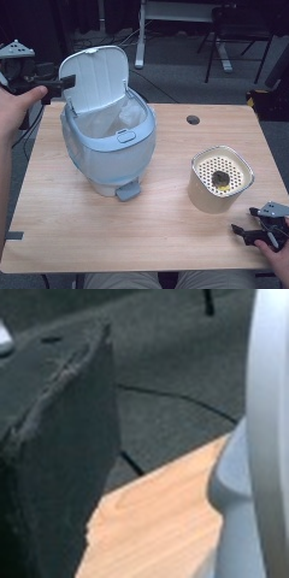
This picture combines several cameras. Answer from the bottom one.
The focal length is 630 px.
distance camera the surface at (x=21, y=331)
184.9 centimetres.
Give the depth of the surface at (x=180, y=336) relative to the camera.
175.8 centimetres.
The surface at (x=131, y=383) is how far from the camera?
163.9 centimetres.
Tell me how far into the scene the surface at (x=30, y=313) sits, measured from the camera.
190.9 centimetres.
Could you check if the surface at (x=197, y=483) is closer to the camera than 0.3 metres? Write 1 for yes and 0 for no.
0
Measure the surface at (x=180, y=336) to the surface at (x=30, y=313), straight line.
45.7 centimetres.
